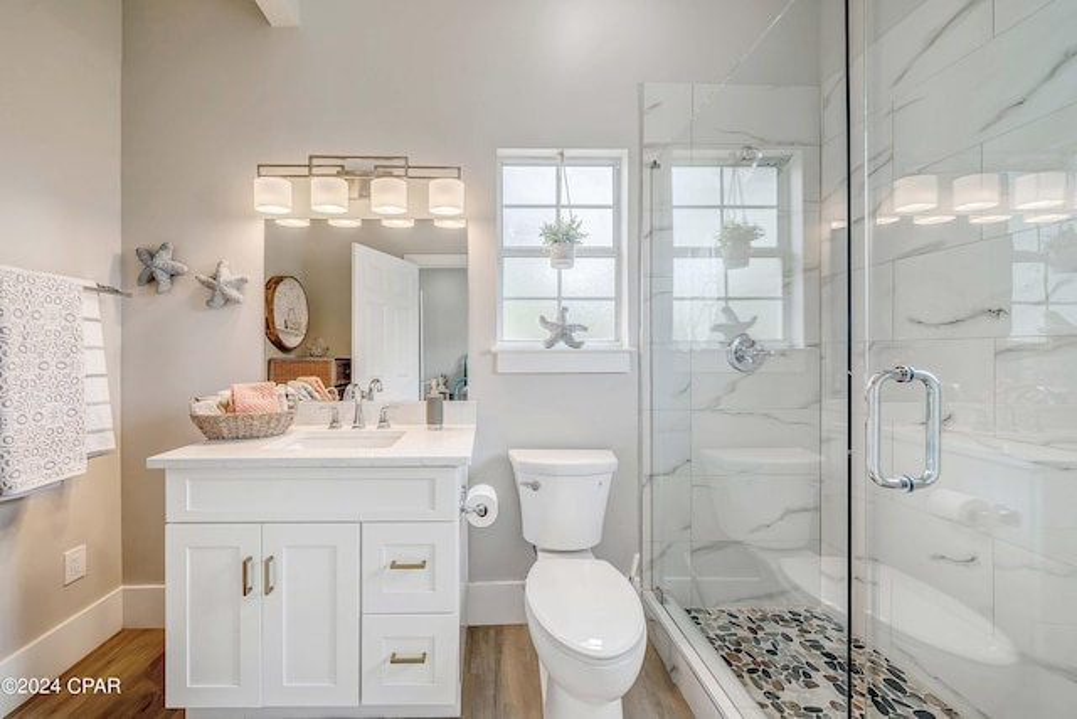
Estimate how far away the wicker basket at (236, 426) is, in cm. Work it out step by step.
Edges: (193, 423), (293, 419)
True size ≈ 34.6 cm
Size in the image = √((293 − 193)² + (423 − 419)²) = 100 px
Focal length ≈ 530 px
Distance = focal length × true size / size in the image = 530 × 34.6 / 100 = 183.4 cm
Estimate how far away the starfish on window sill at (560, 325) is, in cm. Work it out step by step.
Edges: (542, 327), (588, 327)
True size ≈ 19.3 cm
Size in the image = 588 − 542 = 46 px
Distance = focal length × true size / size in the image = 530 × 19.3 / 46 = 222.4 cm
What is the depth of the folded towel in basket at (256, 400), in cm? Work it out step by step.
Edges: (230, 400), (279, 397)
True size ≈ 17.6 cm
Size in the image = √((279 − 230)² + (400 − 397)²) = 49 px
Distance = focal length × true size / size in the image = 530 × 17.6 / 49 = 190.4 cm
